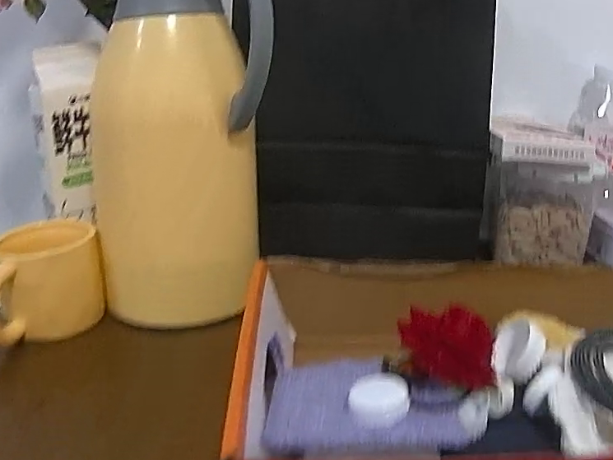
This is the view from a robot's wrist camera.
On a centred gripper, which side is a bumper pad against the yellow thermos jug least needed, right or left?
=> right
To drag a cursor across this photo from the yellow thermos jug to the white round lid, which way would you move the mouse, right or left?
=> right
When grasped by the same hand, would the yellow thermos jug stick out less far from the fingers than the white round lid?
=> no
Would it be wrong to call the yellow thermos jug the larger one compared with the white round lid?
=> no
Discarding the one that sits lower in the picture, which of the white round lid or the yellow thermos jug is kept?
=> the yellow thermos jug
